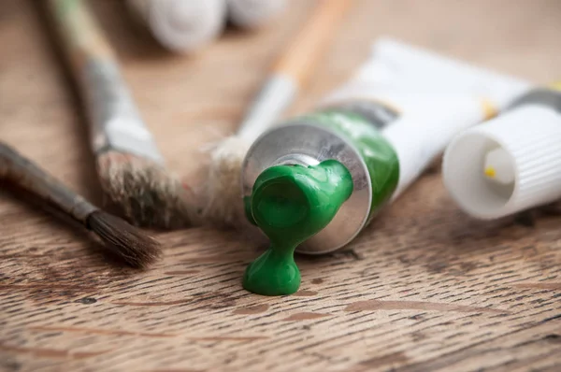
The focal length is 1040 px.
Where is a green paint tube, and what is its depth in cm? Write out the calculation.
Pixel: (360, 144)
Edges: (245, 276), (467, 65)
Span in pixels = √((467 − 245)² + (276 − 65)²) = 306 px
Actual span ≈ 6.7 cm
Distance from the camera = focal length × actual span / span in pixels = 1040 × 6.7 / 306 = 22.8 cm
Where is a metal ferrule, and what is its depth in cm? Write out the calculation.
Pixel: (114, 112)
Edges: (87, 63), (159, 163)
Span in pixels = √((159 − 87)² + (163 − 63)²) = 123 px
Actual span ≈ 3.0 cm
Distance from the camera = focal length × actual span / span in pixels = 1040 × 3.0 / 123 = 25.4 cm
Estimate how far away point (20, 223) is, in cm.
22.9
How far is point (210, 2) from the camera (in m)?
0.300
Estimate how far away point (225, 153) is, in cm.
23.1
